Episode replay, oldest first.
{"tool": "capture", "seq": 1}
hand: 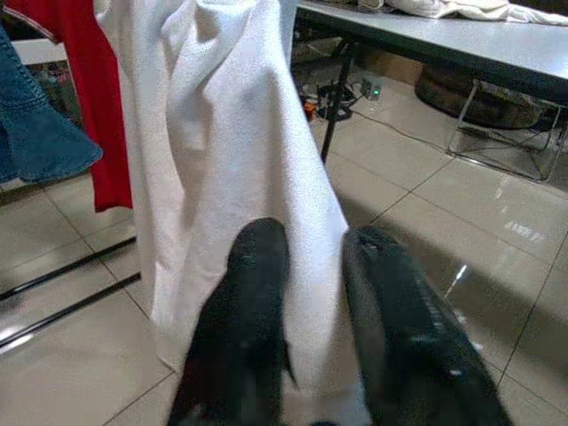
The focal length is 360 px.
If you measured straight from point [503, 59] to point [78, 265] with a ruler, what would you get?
101.5cm
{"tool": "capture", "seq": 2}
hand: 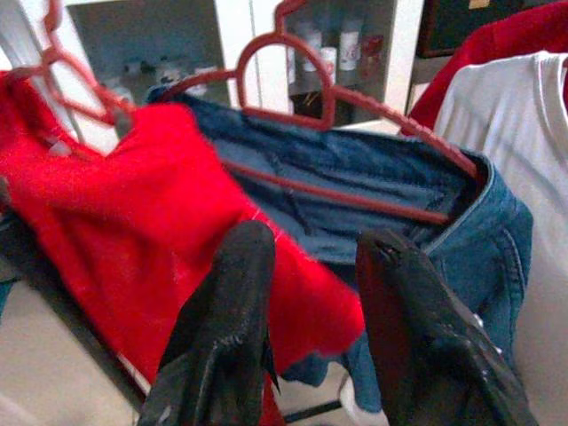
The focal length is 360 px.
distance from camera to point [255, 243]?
8.3cm
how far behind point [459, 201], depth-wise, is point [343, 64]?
62.7cm
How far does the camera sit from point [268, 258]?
8.3cm
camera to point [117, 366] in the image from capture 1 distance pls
79.1cm
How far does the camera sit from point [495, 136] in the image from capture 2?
33.8cm
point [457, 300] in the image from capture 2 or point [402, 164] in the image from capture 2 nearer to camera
point [457, 300] in the image from capture 2
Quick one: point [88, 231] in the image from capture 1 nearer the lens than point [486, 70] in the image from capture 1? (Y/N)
N
